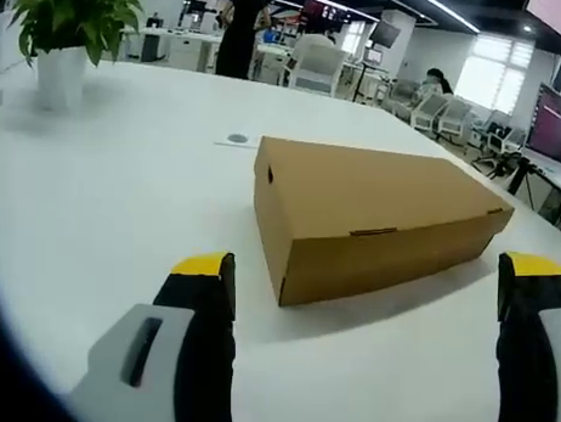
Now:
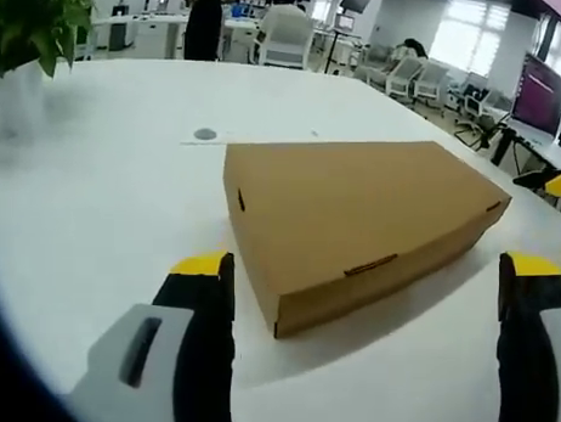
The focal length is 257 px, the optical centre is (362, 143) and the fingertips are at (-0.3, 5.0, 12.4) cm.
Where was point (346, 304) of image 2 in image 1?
[351, 279]
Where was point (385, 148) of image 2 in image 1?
[396, 157]
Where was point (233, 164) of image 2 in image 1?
[266, 150]
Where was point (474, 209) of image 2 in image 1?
[475, 211]
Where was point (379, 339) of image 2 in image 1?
[381, 321]
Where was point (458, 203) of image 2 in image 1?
[458, 204]
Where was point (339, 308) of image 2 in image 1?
[343, 283]
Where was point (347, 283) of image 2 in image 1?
[353, 250]
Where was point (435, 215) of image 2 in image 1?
[435, 209]
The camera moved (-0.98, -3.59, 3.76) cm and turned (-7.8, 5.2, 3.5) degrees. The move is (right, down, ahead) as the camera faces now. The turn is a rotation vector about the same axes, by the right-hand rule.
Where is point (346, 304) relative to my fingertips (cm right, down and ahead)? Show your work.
Match in image 1: (351, 279)
Lens distortion: too large to triangulate
Depth ~ 17.2 cm
Right of the camera ~ -1.3 cm
Down from the camera ~ 12.5 cm
From the fingertips = (right, down, depth) - fingertips = (-1.3, 12.5, 17.2) - (-0.3, 5.0, 12.4) = (-1.0, 7.5, 4.8) cm
Between the fingers? no
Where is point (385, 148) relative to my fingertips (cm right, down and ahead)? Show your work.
Match in image 1: (396, 157)
Lens distortion: small
Without the rotation = (396, 157) rotated by (7.8, -5.2, -3.5) degrees = (372, 121)
Disparity in y = 121 - 148 = -27 px
Pixels from centre = 121 - 143 = -22 px
Depth = (focal length * move down - pixels from centre * move ahead) / disparity = (257 * (-3.59) - (-22) * 3.76) / (-27) = (-922.63 - (-82.72)) / (-27) = -839.91 / (-27) = 31.1 cm
Right of the camera = (x - centre x) * depth / focal length = (385 - 362) * 31.1 / 257 = 2.8 cm
Down from the camera = (y - centre y) * depth / focal length = (148 - 143) * 31.1 / 257 = 0.6 cm
From the fingertips = (right, down, depth) - fingertips = (2.8, 0.6, 31.1) - (-0.3, 5.0, 12.4) = (3.1, -4.4, 18.7) cm
Between the fingers? no
